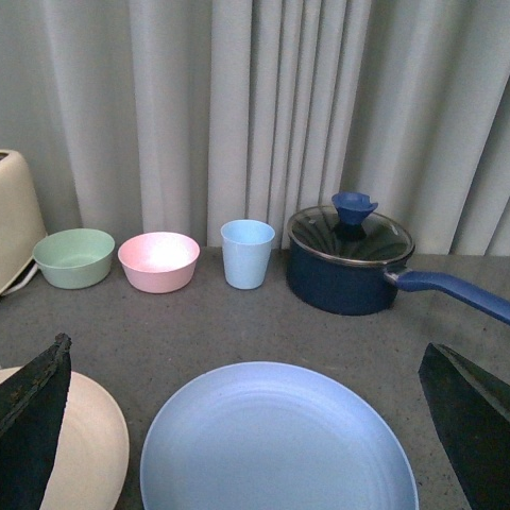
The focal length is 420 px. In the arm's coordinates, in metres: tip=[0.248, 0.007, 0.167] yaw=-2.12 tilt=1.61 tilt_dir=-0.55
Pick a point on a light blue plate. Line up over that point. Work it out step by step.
Light blue plate: at (272, 436)
Where the gripper would land: below the picture
Gap right in the picture: about 0.046 m
Gap up in the picture: about 0.198 m
Picture right, in the arm's axes = (cos(yaw), sin(yaw)) = (cos(-2.12), sin(-2.12)) = (-0.522, -0.853)
Picture up, in the arm's axes = (-sin(yaw), cos(yaw)) = (0.853, -0.522)
Move = gap right * picture right + gap up * picture up = 0.046 * (-0.522, -0.853) + 0.198 * (0.853, -0.522) = (0.145, -0.143) m
Goal = tip + move = (0.248, 0.007) + (0.145, -0.143) = (0.393, -0.136) m
Distance to move = sqrt(0.145^2 + (-0.143)^2) = 0.204 m
Lined up already (within 0.02 m)? 0.204 >= 0.02, so no
